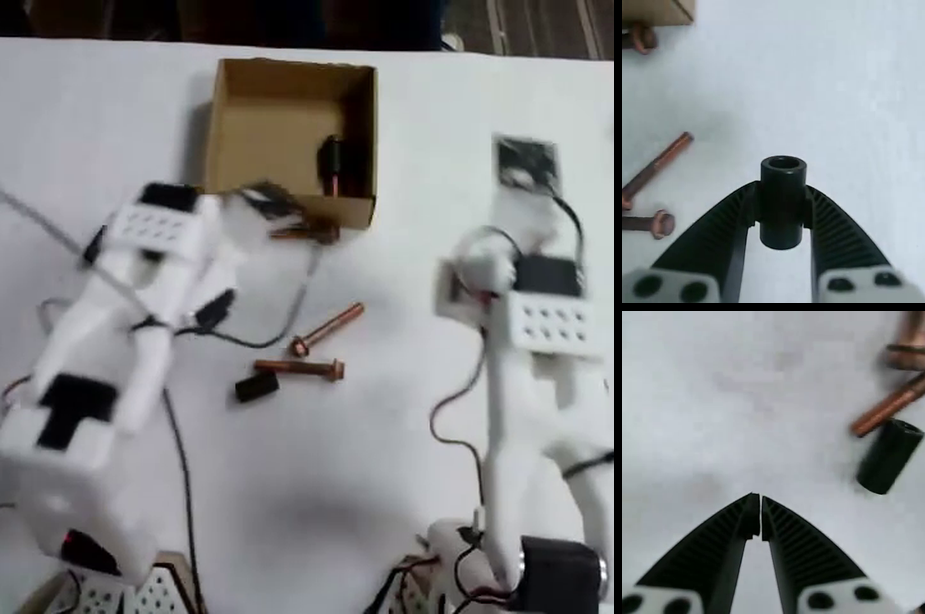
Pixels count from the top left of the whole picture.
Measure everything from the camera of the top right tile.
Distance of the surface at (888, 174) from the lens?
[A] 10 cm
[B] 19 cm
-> B
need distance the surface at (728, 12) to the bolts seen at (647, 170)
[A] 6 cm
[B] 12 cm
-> B
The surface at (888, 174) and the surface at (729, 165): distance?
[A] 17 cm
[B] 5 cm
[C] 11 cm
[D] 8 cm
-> C
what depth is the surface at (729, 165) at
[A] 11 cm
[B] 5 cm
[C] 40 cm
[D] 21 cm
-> D
